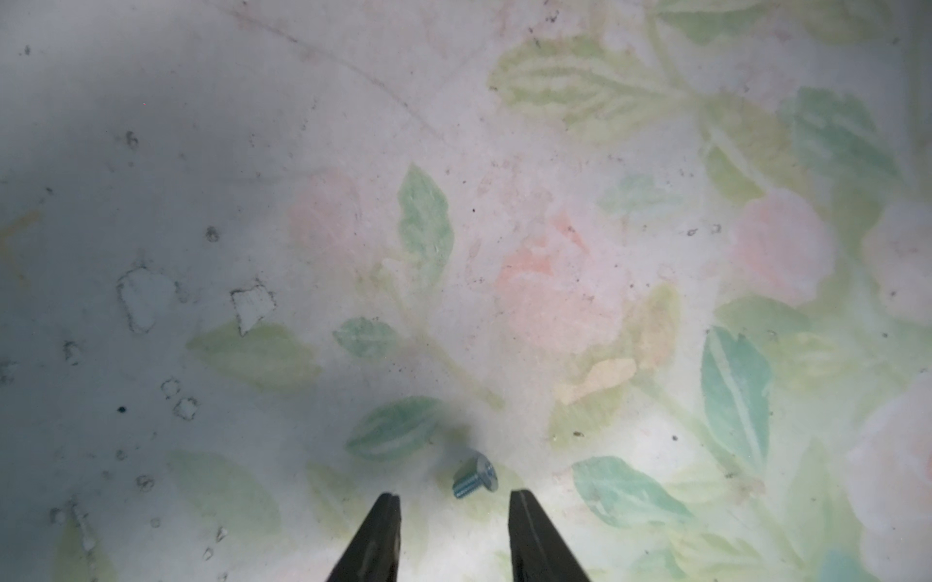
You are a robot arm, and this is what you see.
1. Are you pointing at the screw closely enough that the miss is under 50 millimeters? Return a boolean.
True
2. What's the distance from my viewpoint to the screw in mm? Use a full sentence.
From the look of it, the screw is 119 millimeters from the camera.
